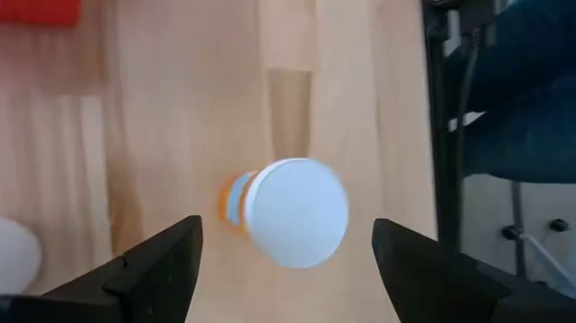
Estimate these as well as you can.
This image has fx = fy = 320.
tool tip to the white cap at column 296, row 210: 2.3 cm.
